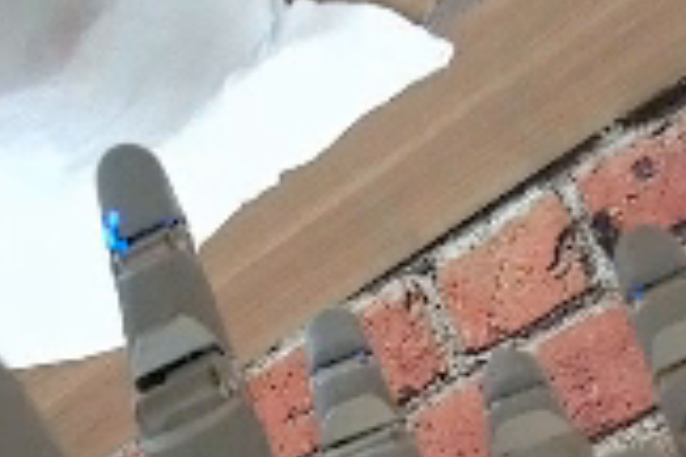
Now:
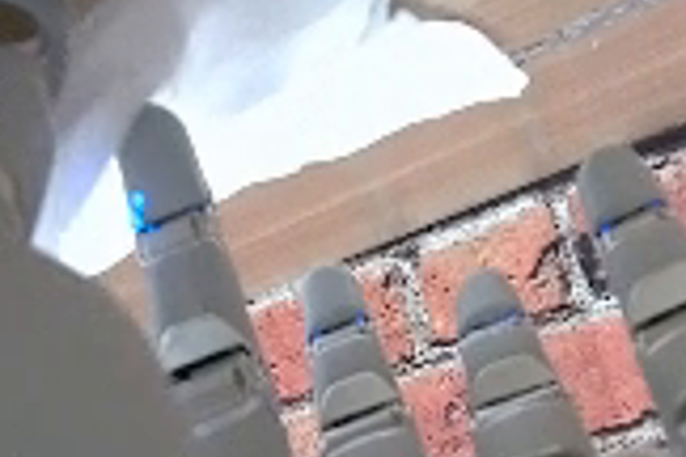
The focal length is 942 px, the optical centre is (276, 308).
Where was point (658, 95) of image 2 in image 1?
[633, 51]
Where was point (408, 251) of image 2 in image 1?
[425, 266]
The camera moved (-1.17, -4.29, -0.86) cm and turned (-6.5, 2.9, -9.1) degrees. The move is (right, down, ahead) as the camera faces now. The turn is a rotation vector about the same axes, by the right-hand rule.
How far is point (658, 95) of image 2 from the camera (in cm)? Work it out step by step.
In image 1: (633, 51)
Lens distortion: small, but non-square pixels can throw off triangulation
Depth ≈ 43.3 cm
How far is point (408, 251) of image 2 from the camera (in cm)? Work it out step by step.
In image 1: (425, 266)
Lens distortion: small
Without the rotation = (425, 266) rotated by (6.5, -2.9, 9.1) degrees = (391, 180)
Disparity in y = 180 - 251 = -71 px
Pixels from centre = 180 - 308 = -128 px
Depth = (focal length × move down - pixels from centre × move ahead) / disparity = (942 × (-4.29) - (-128) × (-0.86)) / (-71) = (-4041.18 - 110.08) / (-71) = -4151.26 / (-71) = 58.5 cm
